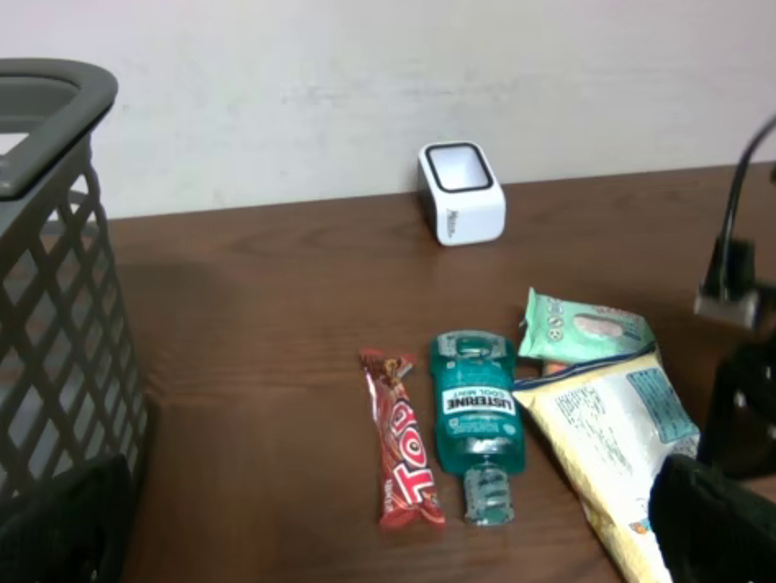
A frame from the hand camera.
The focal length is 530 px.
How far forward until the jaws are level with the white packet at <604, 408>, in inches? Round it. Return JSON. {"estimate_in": 10}
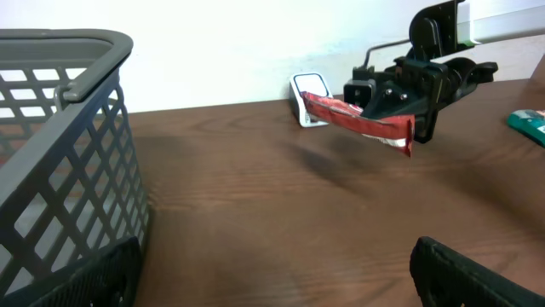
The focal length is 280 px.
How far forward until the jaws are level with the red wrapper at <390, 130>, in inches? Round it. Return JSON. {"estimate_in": 8}
